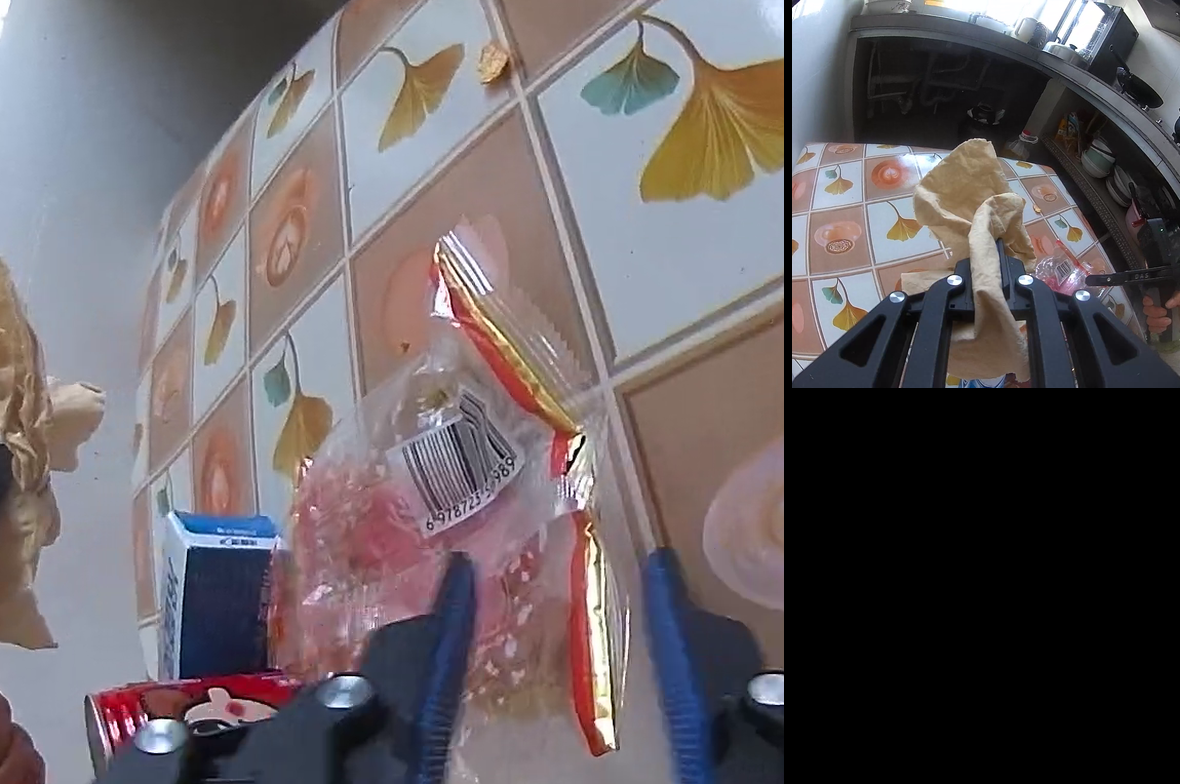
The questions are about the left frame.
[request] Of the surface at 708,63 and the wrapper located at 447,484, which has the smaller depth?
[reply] surface at 708,63
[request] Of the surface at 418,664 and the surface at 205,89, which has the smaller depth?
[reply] surface at 418,664
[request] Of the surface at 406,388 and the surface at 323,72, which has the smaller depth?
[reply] surface at 406,388
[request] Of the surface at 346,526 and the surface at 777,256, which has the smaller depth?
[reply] surface at 777,256
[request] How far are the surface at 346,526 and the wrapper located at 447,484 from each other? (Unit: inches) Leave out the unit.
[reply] 1.7
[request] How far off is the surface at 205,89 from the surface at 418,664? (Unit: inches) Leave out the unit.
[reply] 32.4
